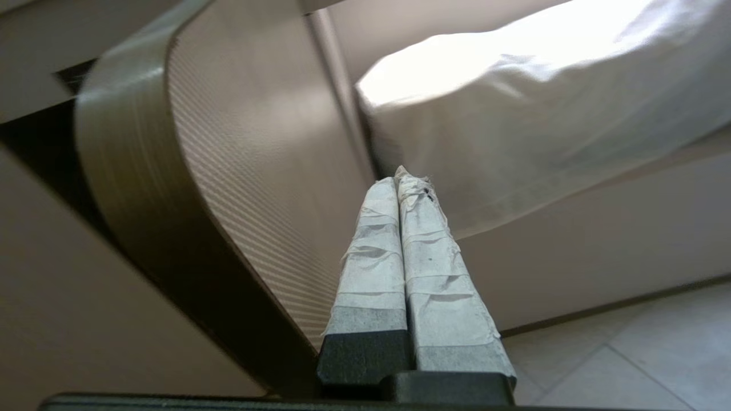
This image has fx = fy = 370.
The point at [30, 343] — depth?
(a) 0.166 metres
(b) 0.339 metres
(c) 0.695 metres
(c)

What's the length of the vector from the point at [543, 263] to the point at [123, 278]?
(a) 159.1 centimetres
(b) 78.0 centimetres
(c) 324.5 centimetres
(b)

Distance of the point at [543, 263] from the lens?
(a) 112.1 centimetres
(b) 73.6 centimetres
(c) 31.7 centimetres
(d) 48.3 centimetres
(b)

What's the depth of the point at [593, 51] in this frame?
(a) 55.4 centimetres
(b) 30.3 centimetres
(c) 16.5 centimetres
(a)

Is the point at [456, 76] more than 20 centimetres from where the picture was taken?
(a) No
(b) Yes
(b)

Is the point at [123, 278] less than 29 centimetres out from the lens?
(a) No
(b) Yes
(a)

